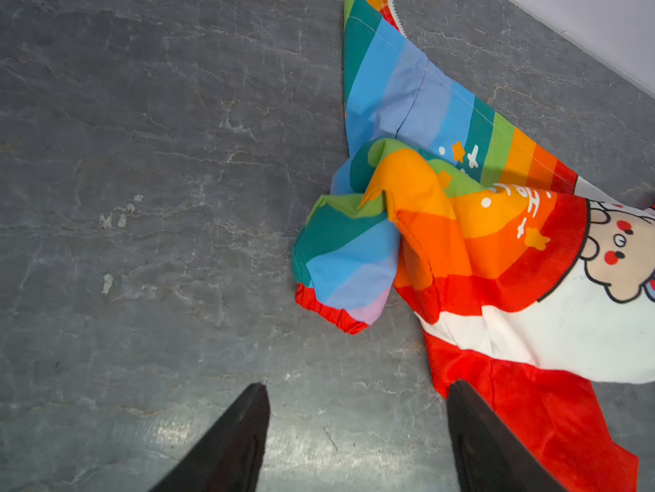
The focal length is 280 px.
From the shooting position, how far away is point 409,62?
30.2 centimetres

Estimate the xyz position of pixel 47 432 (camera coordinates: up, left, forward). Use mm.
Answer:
(-125, 199, 221)

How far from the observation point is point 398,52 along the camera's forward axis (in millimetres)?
299

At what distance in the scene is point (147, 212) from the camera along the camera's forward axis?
0.816ft

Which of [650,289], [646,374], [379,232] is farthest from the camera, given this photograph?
[646,374]

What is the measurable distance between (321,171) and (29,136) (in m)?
0.233

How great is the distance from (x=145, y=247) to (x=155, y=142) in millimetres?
86

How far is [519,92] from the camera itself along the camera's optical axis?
34.6 centimetres

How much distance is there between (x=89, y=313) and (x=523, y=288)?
14.38 inches

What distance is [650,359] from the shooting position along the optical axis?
23.9cm

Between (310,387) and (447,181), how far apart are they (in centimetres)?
21.3

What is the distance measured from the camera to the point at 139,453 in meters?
0.229

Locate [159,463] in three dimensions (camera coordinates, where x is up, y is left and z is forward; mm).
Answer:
(-158, 129, 231)

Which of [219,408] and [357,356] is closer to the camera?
[219,408]

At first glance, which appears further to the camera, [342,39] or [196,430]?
[342,39]

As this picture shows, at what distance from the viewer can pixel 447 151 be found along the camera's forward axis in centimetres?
29.1

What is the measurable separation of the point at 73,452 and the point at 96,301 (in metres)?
0.101

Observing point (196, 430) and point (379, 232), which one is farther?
point (196, 430)

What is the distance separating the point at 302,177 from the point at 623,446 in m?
0.503

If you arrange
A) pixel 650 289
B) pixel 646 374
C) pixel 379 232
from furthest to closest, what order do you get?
pixel 646 374 → pixel 650 289 → pixel 379 232

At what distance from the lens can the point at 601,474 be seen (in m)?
0.241

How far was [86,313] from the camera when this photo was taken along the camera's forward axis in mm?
233

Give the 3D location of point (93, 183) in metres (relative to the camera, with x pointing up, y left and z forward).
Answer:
(0.048, 0.189, 0.244)
